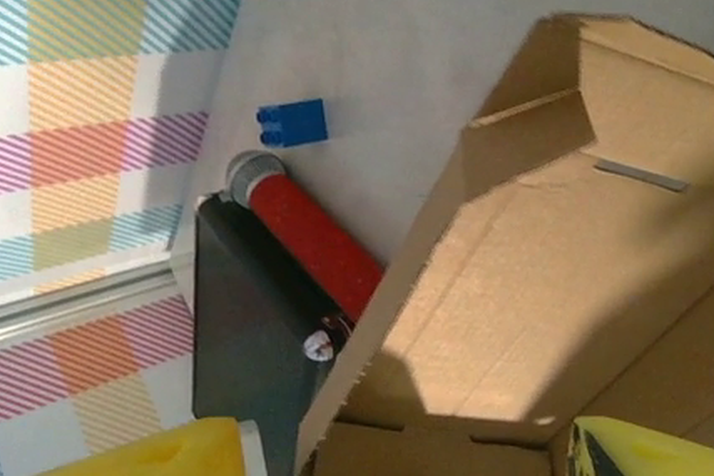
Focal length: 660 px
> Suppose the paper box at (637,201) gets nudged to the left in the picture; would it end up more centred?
yes
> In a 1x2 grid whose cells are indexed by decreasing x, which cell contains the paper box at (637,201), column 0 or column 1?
column 0
